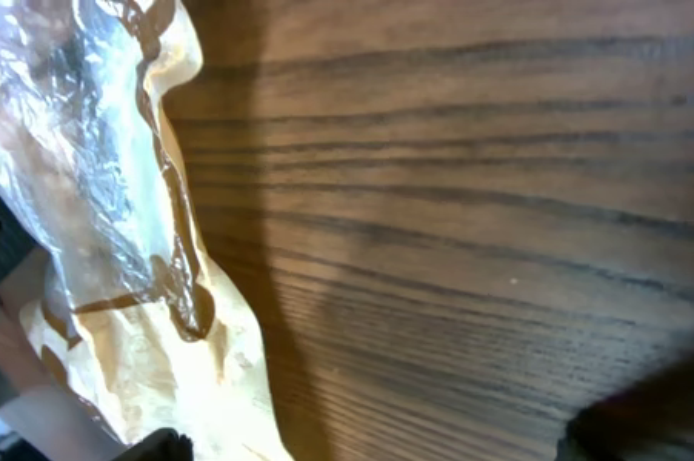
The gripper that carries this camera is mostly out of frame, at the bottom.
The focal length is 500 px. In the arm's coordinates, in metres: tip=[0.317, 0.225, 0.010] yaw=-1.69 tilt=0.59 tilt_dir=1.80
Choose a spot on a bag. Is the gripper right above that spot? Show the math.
Bag: at (128, 231)
Spot straight below the gripper: (433, 389)
Offset right in the image ≈ -0.080 m
Offset up in the image ≈ 0.021 m
Image right, in the arm's axes = (cos(yaw), sin(yaw)) = (cos(-1.69), sin(-1.69)) = (-0.119, -0.993)
Image up, in the arm's axes = (-sin(yaw), cos(yaw)) = (0.993, -0.119)
Move = offset right × image right + offset up × image up = -0.080 × (-0.119, -0.993) + 0.021 × (0.993, -0.119) = (0.030, 0.077) m
New position = tip + move = (0.317, 0.225) + (0.030, 0.077) = (0.347, 0.302) m
Length of the move = √(0.030² + 0.077²) = 0.083 m
Lined up (within 0.02 m)? 0.083 ≥ 0.02, so no
